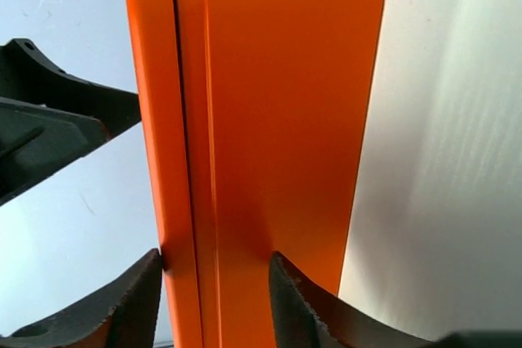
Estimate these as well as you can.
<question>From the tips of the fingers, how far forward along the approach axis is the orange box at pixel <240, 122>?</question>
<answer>0.7in</answer>
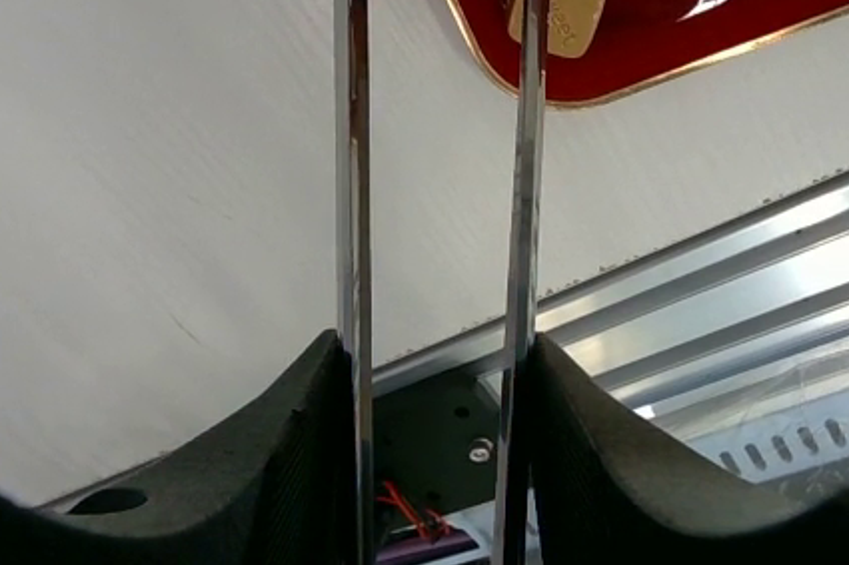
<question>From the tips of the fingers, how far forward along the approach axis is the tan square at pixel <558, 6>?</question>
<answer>4.4in</answer>
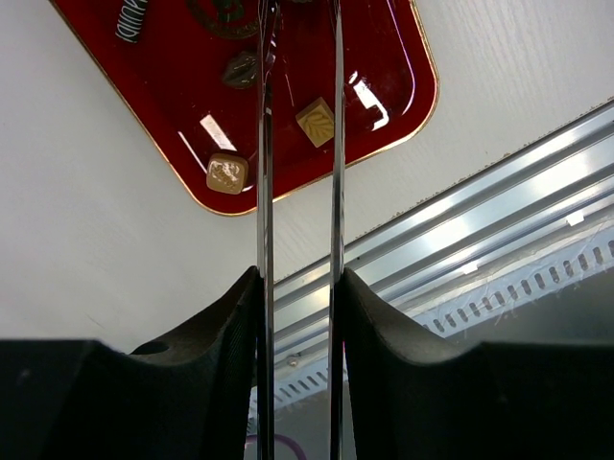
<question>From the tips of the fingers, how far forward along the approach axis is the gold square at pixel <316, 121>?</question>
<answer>4.4in</answer>
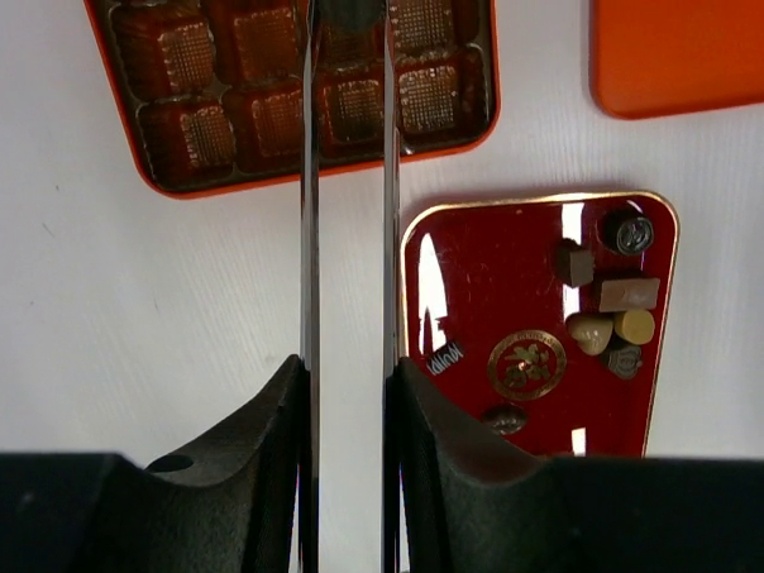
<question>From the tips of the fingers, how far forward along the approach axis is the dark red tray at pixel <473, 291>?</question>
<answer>5.3in</answer>
